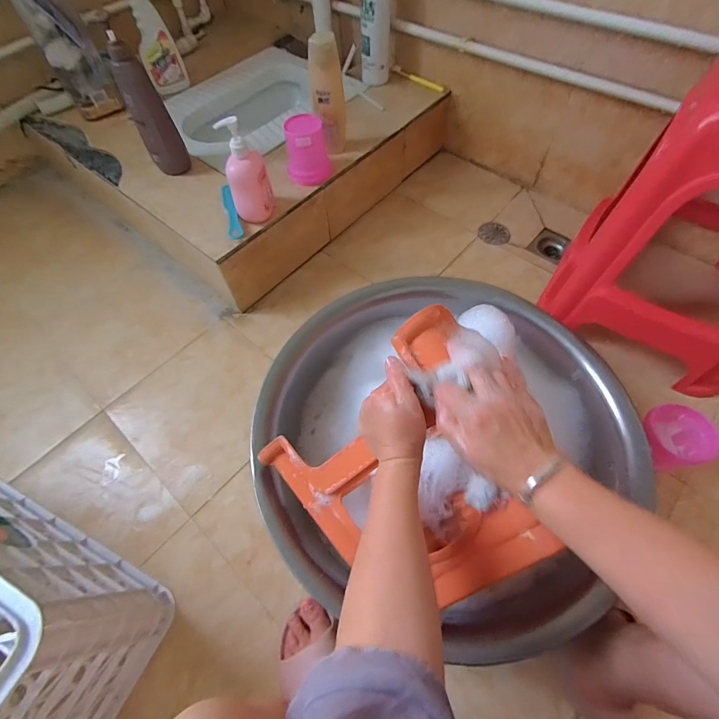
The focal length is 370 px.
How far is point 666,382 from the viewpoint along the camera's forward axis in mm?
743

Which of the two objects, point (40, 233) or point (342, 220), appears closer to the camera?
point (342, 220)

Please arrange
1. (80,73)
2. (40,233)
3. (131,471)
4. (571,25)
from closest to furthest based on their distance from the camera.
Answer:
(131,471), (571,25), (80,73), (40,233)

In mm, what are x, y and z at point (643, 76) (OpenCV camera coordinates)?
(559, -556, 724)

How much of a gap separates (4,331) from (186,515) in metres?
0.678

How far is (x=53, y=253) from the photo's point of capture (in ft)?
3.494

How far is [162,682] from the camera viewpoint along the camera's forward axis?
1.735 ft

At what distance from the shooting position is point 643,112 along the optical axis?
759 millimetres

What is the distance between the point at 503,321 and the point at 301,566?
0.425 meters

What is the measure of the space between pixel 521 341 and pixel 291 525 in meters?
0.501

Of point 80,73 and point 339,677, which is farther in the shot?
point 80,73

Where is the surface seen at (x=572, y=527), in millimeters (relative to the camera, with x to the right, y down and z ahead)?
(160, 126, 277)

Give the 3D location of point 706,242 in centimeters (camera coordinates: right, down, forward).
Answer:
(83.1, -28.0, 88.1)

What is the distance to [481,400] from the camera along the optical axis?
0.327 metres

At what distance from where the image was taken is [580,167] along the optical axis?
92.7cm

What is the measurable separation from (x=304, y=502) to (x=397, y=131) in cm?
90.9

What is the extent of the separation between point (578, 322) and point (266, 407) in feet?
2.056

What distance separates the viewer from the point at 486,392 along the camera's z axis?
1.081 feet

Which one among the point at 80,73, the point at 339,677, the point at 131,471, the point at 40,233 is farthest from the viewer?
the point at 40,233

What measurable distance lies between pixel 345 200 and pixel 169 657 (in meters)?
0.940

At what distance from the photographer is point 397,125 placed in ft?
3.113

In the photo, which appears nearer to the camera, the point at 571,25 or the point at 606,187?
the point at 571,25

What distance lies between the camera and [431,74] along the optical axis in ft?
3.338
